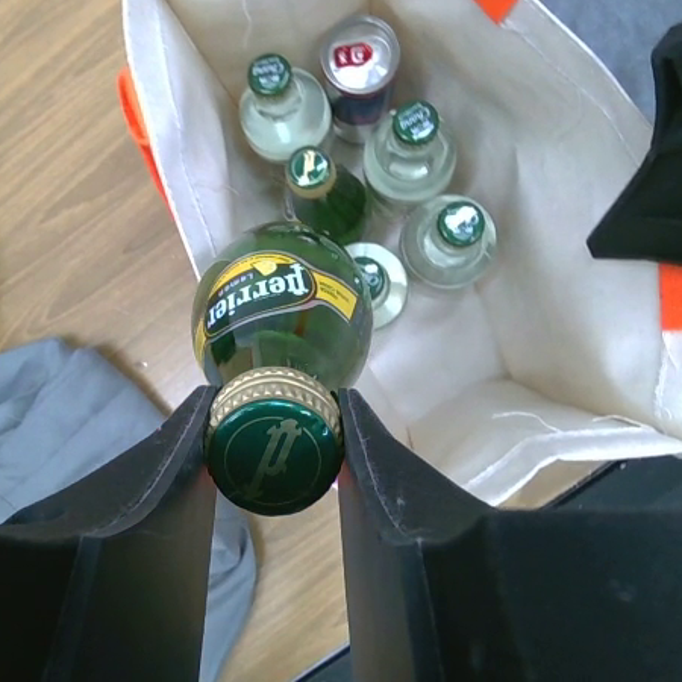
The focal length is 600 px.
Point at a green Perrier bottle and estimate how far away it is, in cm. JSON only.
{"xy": [279, 311], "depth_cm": 16.6}
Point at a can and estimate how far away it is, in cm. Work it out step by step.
Pixel: (358, 61)
Endpoints: (326, 79), (393, 79)
Apparent span = 393 − 326 = 67 px
Real span ≈ 4.4 cm
Distance = focal length × real span / apparent span = 600 × 4.4 / 67 = 39.4 cm
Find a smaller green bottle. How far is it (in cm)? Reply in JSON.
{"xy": [317, 188], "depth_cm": 33.8}
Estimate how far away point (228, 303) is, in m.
0.172
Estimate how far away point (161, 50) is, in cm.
29.1
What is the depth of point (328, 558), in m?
0.032
